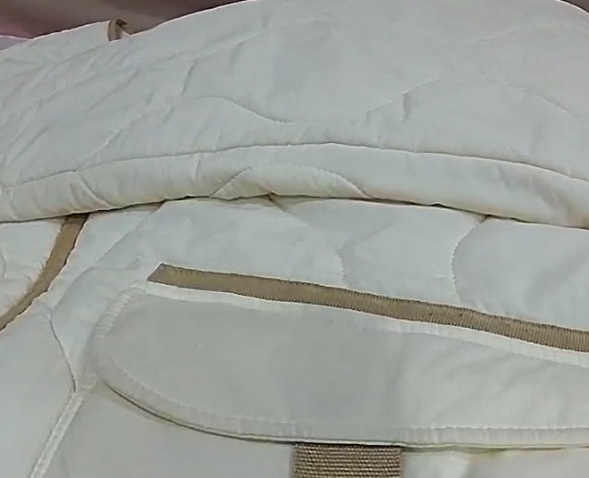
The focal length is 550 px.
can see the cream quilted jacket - Yes.
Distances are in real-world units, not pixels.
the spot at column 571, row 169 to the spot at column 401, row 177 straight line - 2.7in.
